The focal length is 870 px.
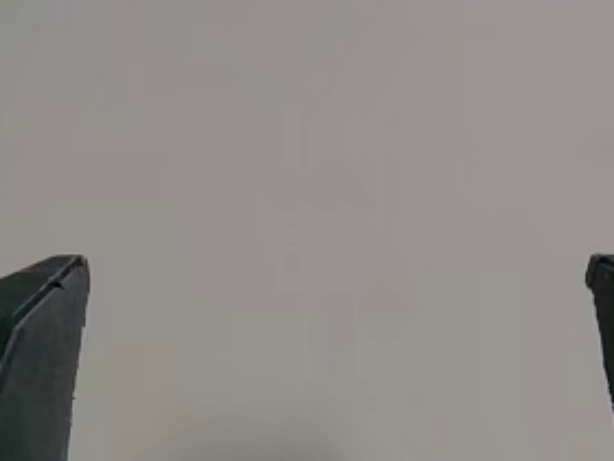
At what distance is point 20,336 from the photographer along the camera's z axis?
0.093 m

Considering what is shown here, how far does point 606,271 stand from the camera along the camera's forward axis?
120 millimetres

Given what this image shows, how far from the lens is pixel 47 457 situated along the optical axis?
0.100 metres

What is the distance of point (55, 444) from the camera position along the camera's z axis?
103 mm
